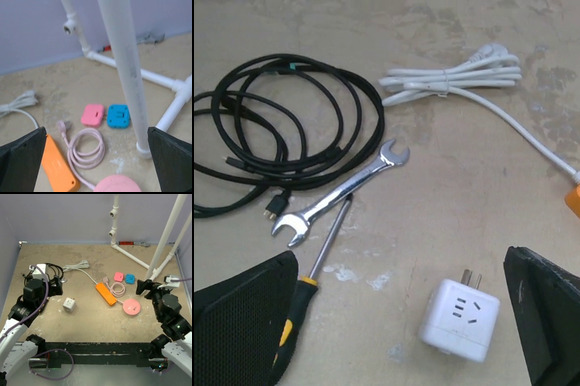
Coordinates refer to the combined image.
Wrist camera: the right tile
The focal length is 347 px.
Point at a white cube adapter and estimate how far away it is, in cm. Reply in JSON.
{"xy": [458, 320], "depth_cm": 29.4}
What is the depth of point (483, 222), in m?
0.39
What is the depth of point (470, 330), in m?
0.29
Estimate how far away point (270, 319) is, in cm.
11.9
